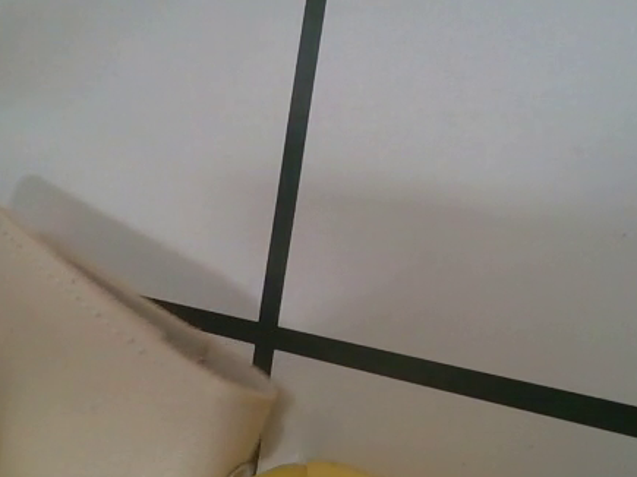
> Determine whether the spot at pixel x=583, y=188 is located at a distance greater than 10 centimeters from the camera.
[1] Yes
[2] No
2
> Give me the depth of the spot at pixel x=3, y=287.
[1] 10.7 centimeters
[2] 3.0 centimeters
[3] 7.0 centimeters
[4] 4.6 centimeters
1
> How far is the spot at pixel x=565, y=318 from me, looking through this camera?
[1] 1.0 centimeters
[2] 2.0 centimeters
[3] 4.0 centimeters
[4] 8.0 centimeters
4
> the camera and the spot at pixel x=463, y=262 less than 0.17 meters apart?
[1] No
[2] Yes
2
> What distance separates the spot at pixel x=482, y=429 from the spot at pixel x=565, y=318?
2.0 centimeters
